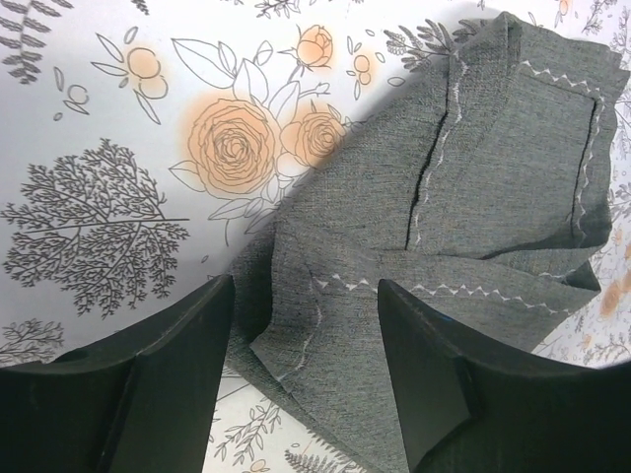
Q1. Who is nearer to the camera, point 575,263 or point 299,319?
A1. Point 299,319.

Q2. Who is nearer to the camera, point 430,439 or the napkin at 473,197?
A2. Point 430,439.

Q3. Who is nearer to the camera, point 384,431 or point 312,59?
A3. Point 312,59.

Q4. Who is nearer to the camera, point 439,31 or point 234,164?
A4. Point 234,164.

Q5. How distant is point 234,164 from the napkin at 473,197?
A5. 158 mm.

